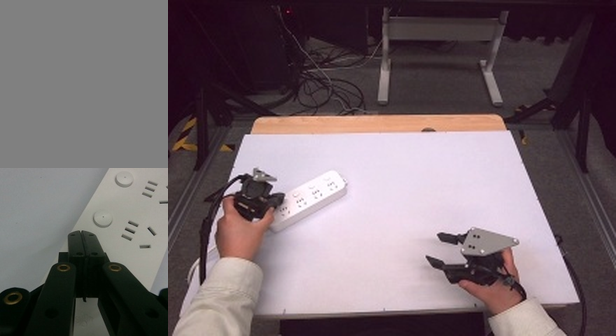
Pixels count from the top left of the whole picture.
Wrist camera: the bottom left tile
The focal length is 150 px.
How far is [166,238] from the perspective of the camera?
0.119 meters

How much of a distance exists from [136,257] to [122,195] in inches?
2.13

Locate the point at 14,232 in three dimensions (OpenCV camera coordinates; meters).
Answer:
(-0.071, -0.020, 0.149)

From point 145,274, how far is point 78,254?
53 millimetres

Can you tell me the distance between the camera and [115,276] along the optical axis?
0.236 ft

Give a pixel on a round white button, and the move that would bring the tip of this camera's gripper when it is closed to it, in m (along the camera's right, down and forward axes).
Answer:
(103, 219), offset (0.015, -0.028, 0.009)

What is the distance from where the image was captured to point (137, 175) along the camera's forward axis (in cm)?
13.7

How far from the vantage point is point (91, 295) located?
8.8cm

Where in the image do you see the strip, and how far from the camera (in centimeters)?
[127,220], 12.3 centimeters

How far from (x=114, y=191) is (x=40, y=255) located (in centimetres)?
8.8

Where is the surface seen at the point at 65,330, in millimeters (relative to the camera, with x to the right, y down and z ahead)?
(-6, 24, 45)

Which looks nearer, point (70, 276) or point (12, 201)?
point (70, 276)

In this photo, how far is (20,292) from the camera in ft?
0.202

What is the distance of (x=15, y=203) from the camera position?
0.160 metres

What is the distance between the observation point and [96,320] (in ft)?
0.288

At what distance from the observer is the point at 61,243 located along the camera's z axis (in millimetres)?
146

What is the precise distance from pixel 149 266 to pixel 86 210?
0.065 metres

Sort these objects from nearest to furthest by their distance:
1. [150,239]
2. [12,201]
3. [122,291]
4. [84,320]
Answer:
[122,291] → [84,320] → [150,239] → [12,201]

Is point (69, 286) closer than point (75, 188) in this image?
Yes
